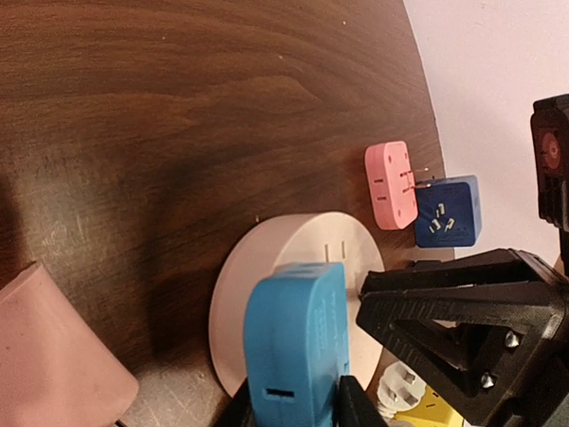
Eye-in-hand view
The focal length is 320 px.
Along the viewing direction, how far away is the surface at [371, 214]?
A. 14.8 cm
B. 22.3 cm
B.
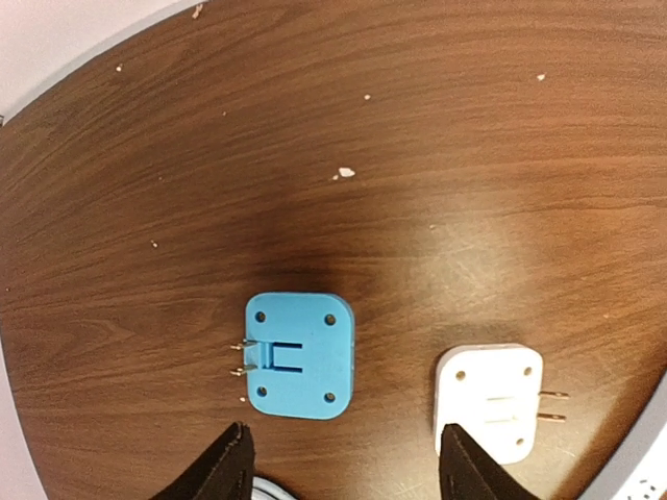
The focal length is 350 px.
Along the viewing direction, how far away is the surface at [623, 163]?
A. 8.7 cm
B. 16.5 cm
B.
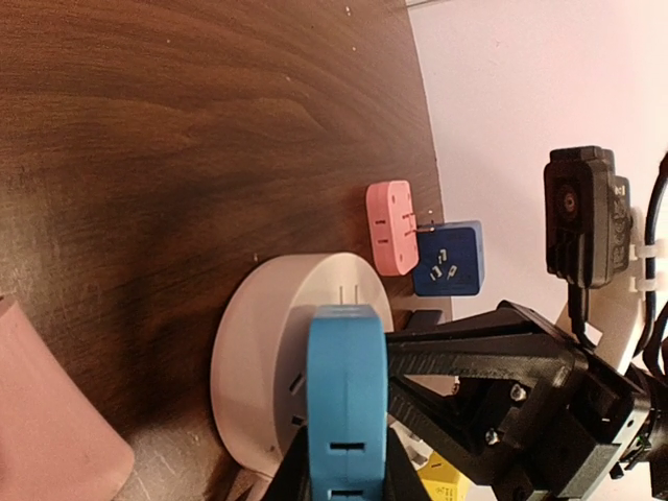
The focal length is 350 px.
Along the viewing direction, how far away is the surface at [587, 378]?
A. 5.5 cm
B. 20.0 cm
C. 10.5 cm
C.
